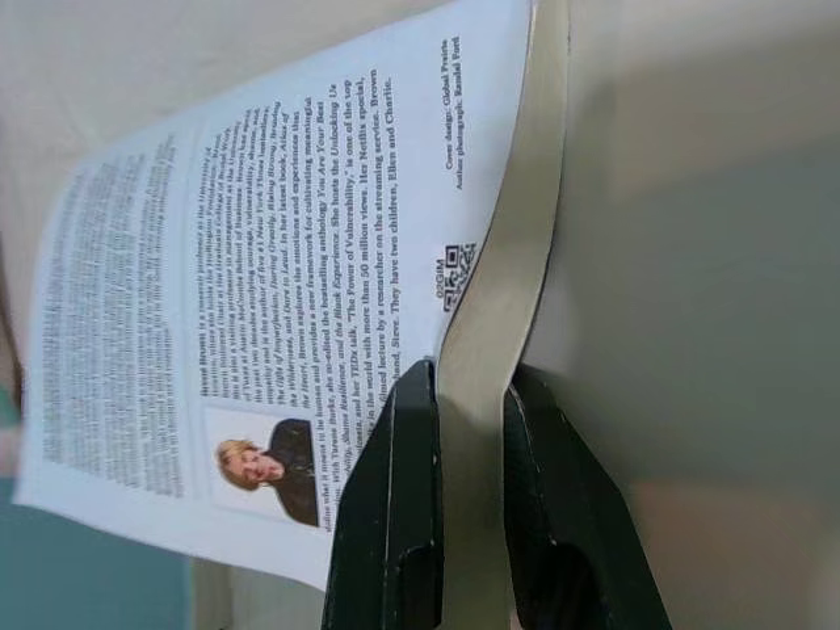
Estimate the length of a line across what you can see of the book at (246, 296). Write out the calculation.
Physical size ≈ 13.4 cm
Opposite edges: (172, 550), (319, 53)
Apparent size = √((319 − 172)² + (550 − 53)²) = 518 px
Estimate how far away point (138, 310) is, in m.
0.143
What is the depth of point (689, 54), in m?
0.089
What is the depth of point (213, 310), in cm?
12.5
